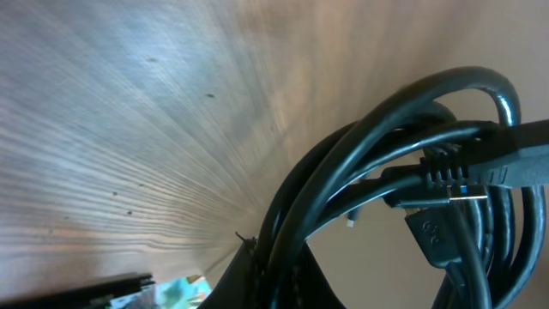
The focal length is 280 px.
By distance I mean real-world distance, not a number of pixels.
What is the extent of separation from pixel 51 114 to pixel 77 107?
0.013 metres

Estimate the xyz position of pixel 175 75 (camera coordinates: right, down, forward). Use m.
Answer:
(-0.066, -0.053, 0.184)

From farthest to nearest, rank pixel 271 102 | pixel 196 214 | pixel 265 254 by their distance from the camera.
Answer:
pixel 196 214 → pixel 271 102 → pixel 265 254

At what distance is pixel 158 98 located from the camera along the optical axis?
191mm

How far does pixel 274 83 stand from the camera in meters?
0.264

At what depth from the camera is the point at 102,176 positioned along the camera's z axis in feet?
0.722

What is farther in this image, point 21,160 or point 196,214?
point 196,214

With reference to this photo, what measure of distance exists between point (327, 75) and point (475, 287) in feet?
0.835

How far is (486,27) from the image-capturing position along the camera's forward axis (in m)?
0.453

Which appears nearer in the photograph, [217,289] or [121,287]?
[217,289]

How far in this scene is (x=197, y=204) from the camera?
0.389 m

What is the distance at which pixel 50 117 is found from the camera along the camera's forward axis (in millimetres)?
154

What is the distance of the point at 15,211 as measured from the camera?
0.195 meters

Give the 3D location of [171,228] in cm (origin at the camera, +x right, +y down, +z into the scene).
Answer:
(-15.1, 10.7, 40.3)

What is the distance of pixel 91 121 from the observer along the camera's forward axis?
17.3 cm

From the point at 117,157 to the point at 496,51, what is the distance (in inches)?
22.90

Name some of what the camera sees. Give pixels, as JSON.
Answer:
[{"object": "cords", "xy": [377, 181]}, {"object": "black plug", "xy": [480, 167]}]
